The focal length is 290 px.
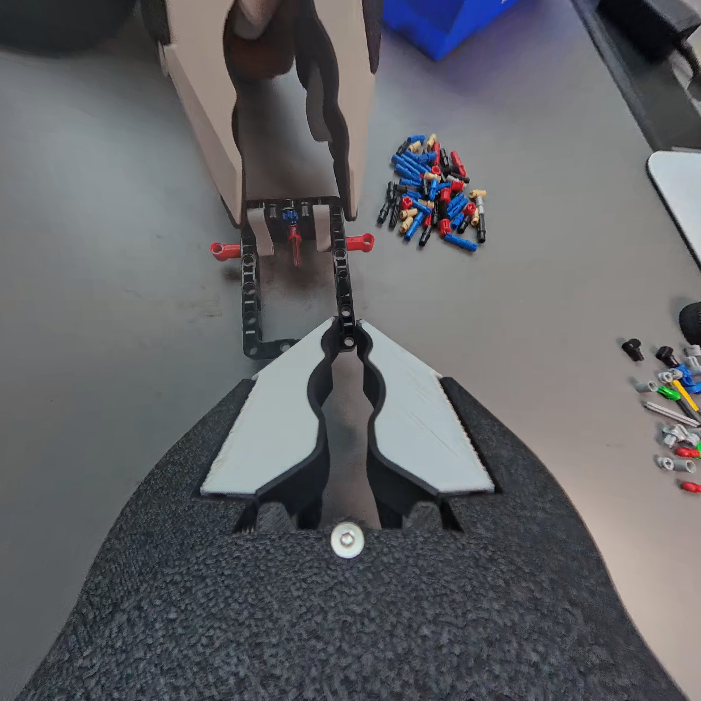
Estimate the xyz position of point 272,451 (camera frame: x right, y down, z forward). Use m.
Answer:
(-0.019, 0.025, 0.072)

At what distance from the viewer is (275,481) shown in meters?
0.065

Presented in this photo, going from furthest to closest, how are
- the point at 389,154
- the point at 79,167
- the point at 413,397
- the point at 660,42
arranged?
the point at 660,42
the point at 389,154
the point at 79,167
the point at 413,397

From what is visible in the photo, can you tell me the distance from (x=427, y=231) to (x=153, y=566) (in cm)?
21.0

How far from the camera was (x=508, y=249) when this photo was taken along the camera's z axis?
0.218 meters

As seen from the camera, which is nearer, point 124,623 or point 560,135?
point 124,623

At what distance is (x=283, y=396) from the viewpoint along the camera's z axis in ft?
0.290

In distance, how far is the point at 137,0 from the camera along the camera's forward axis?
8.33 inches

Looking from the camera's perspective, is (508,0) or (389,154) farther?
(508,0)

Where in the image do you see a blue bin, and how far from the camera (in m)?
[444, 22], 0.234 m

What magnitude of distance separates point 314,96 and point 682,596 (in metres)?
0.350

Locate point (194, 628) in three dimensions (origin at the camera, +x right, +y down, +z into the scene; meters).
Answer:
(-0.022, 0.040, 0.042)

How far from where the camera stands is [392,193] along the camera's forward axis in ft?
0.666

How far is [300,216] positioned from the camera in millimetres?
157

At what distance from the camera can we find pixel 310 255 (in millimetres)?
182

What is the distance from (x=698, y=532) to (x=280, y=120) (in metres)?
0.381

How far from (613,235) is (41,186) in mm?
399

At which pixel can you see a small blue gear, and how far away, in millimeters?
[290, 216], 155 millimeters

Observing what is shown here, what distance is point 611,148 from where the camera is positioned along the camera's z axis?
0.284 m
